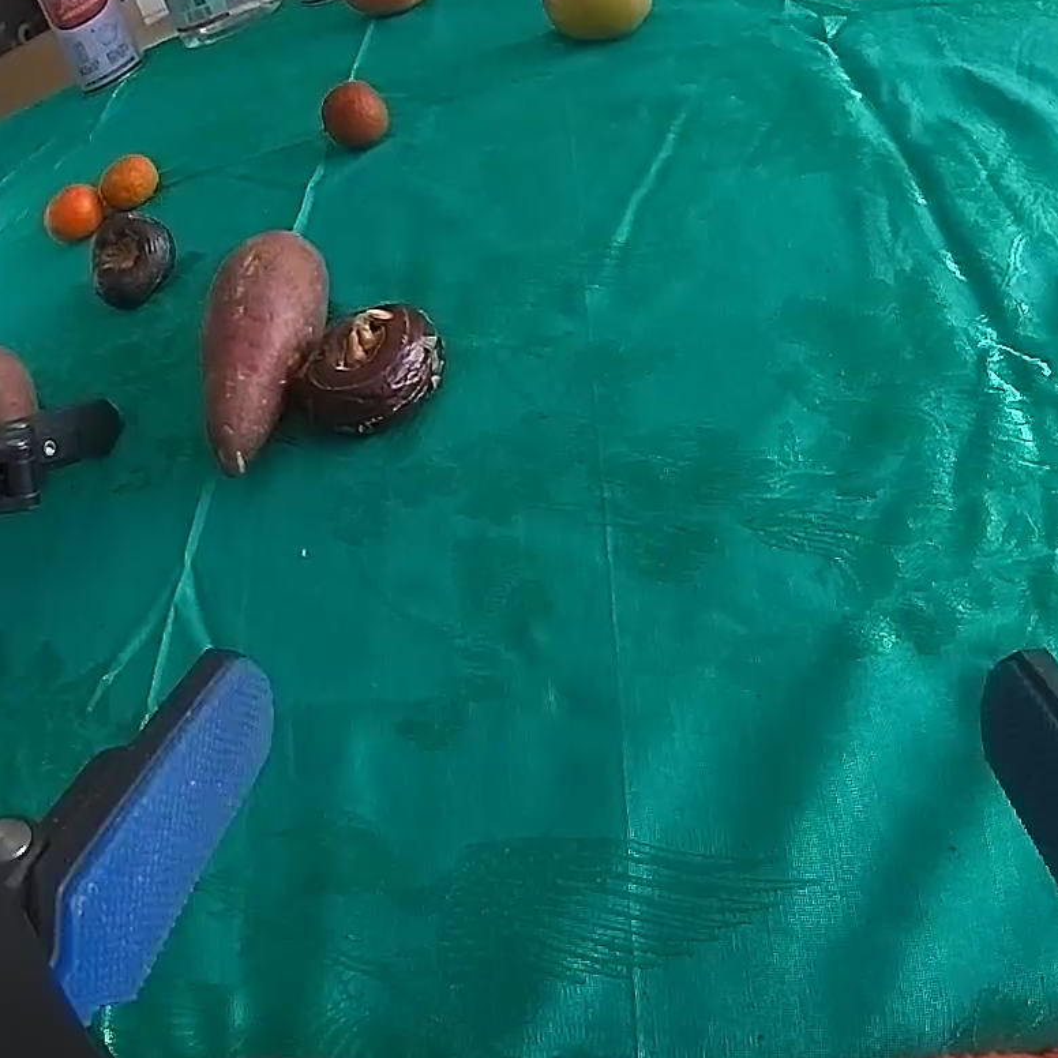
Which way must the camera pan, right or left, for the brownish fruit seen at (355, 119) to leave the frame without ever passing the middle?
right
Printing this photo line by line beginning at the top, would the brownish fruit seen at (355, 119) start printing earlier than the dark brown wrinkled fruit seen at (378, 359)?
yes
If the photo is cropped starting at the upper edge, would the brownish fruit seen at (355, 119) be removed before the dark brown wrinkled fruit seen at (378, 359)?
yes
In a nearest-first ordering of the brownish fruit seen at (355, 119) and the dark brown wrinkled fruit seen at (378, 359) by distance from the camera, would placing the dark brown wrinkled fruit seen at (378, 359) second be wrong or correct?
wrong
